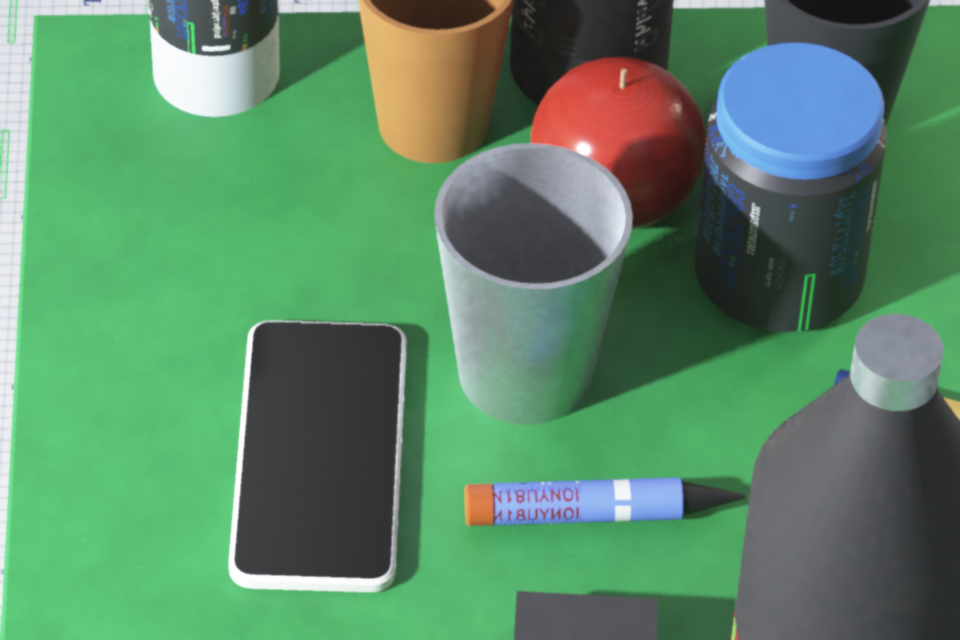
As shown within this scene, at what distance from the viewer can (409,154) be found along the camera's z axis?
1.746 m

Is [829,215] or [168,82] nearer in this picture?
[829,215]

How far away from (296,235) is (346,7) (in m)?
1.314

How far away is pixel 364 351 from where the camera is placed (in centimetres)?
165.9

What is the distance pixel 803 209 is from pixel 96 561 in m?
0.339

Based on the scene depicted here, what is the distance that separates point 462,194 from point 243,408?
0.448 feet

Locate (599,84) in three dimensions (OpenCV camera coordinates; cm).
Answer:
(5.4, -10.6, 168.1)

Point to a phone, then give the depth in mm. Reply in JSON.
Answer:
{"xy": [319, 457], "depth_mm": 1619}

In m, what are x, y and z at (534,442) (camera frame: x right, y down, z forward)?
(0.024, 0.054, 1.638)

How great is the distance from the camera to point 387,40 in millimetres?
1683

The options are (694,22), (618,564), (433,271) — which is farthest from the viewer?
(694,22)

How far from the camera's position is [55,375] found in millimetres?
1657

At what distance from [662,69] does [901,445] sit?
0.455 m

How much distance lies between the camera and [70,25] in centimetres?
180.1

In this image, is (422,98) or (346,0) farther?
(346,0)

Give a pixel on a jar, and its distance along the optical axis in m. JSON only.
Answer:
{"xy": [790, 187], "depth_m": 1.608}

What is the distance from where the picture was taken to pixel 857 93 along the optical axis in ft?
5.320

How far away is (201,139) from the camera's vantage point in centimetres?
175.3

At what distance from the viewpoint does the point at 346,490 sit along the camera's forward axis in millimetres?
1608
